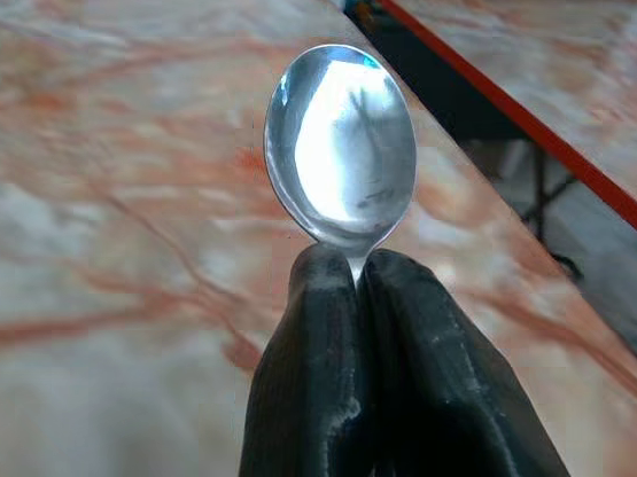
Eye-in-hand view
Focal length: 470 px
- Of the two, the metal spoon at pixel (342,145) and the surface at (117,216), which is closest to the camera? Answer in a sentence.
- For the metal spoon at pixel (342,145) versus the surface at (117,216), closer to the camera is the metal spoon at pixel (342,145).
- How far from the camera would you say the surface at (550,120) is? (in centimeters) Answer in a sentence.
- The z-distance from the camera to the surface at (550,120) is 42.0 cm.
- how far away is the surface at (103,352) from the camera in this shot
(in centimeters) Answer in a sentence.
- The camera is separated from the surface at (103,352) by 17.1 cm.
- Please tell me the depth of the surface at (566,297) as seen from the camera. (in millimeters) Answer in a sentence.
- The depth of the surface at (566,297) is 219 mm.
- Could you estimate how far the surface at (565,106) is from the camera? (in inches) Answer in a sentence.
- Measured from the camera, the surface at (565,106) is 17.6 in away.
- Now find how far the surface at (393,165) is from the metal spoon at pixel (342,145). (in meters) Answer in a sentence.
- Measured in 3D, the distance from the metal spoon at pixel (342,145) to the surface at (393,165) is 0.014 m.
